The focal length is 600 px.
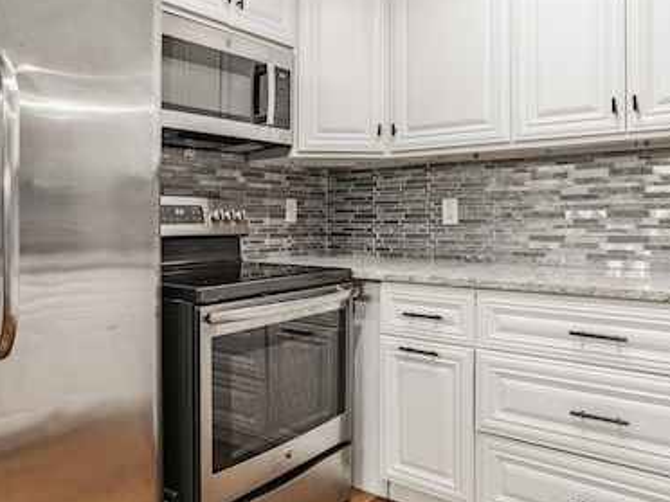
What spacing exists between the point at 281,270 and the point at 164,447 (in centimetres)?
73

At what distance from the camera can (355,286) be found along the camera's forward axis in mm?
2329

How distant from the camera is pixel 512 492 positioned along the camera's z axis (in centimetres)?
199

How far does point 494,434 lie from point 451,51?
57.3 inches

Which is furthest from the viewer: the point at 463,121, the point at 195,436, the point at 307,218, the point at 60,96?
the point at 307,218

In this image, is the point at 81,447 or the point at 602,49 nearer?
the point at 81,447

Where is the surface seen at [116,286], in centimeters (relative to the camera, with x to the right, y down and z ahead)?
(-55, 9, 147)

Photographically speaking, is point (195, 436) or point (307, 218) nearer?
point (195, 436)

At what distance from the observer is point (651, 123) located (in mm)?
1996

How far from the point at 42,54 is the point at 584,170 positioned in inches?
77.8

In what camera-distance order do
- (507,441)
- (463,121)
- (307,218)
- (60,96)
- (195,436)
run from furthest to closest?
1. (307,218)
2. (463,121)
3. (507,441)
4. (195,436)
5. (60,96)

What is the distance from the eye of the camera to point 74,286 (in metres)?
1.38

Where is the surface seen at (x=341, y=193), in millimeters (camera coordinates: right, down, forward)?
(29, -302, 3111)

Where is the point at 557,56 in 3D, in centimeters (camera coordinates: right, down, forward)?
(79, -70, 216)

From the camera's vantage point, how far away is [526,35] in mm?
2214

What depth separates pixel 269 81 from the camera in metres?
2.28

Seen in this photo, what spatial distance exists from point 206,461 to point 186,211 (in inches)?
37.2

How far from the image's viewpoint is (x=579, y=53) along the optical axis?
212cm

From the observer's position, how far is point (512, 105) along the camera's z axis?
2.26 meters

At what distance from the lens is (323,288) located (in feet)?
6.92

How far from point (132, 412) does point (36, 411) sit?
0.85 feet

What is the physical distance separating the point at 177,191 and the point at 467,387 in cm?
132

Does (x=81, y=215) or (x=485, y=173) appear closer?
(x=81, y=215)
